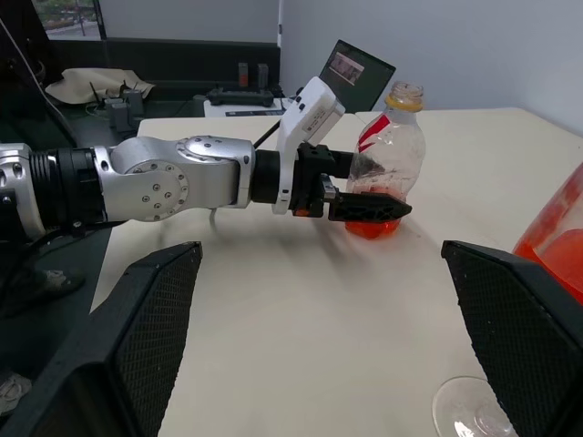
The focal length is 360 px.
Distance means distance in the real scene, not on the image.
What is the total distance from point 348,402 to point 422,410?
0.159 feet

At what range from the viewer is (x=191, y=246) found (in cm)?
9.9

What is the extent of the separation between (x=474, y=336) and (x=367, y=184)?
25.3 cm

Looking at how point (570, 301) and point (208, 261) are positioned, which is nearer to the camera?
point (570, 301)

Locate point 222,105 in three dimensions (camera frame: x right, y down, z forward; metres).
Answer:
(-0.186, -0.327, 1.049)

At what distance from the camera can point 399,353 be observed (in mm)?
267

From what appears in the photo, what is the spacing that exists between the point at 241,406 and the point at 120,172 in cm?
18.3

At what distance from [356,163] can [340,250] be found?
0.087 meters

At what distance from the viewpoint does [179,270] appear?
3.39 inches

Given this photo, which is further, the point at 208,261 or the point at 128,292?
the point at 208,261

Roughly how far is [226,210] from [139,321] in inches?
13.19

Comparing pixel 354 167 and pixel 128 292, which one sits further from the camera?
pixel 354 167

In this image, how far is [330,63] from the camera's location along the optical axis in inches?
38.10

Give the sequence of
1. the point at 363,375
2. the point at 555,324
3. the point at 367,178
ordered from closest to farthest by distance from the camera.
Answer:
the point at 555,324 < the point at 363,375 < the point at 367,178

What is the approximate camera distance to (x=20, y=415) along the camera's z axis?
48 millimetres

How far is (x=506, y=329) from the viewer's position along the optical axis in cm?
7.5

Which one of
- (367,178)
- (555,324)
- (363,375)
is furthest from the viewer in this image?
(367,178)

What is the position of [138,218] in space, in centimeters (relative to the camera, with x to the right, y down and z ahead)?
(-11.8, 0.1, 28.6)

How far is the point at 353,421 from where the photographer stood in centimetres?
22.5

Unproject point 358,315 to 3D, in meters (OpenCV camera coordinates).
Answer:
(0.059, 0.080, 0.294)

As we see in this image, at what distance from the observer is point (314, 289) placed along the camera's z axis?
315 mm

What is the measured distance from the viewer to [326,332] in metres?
0.279

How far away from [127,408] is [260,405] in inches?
7.58
